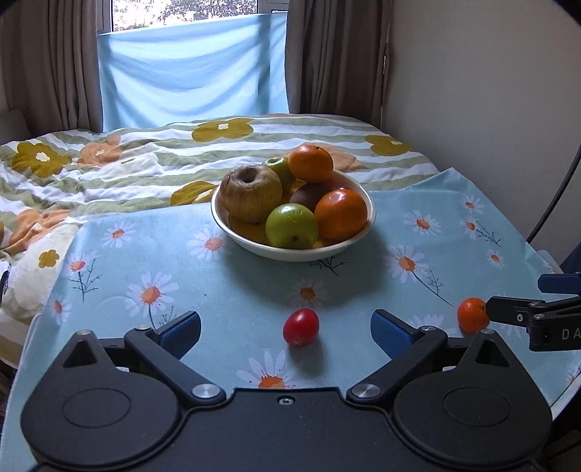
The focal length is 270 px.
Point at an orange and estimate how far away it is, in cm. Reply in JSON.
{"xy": [309, 163], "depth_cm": 31.6}
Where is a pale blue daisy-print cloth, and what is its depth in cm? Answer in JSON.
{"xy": [438, 246], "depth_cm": 32.4}
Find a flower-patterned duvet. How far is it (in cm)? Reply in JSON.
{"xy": [59, 180], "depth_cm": 75.7}
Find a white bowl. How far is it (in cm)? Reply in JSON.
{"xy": [220, 215], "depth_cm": 30.0}
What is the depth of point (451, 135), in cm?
91.8
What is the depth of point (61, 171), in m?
0.80
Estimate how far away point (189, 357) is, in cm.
21.0
